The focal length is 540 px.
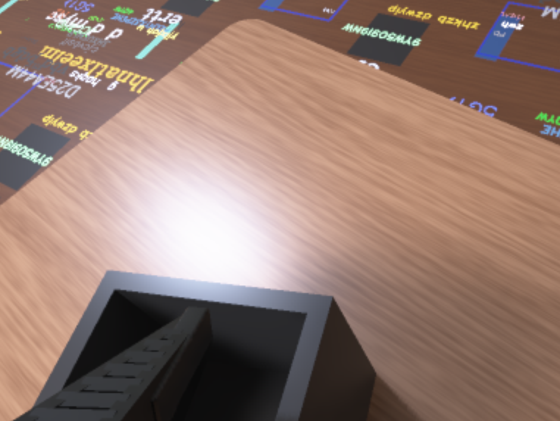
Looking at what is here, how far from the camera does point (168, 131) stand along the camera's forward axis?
0.32 m

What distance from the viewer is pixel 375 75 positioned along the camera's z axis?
0.970 ft

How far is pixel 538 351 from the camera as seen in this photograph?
0.606ft

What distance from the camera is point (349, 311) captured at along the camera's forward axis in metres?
0.22

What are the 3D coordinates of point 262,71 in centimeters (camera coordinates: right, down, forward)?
(-0.8, -8.2, 32.7)

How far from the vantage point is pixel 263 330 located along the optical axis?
0.17m

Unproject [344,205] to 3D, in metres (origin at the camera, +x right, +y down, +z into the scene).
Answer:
(0.031, -0.002, 0.252)

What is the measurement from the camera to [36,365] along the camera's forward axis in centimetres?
25.7

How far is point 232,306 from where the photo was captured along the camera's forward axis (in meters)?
0.16

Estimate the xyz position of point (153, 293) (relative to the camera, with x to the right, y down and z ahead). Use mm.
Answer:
(-35, 24, 172)

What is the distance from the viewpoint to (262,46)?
34.1 cm

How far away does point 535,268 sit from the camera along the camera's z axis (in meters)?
0.20
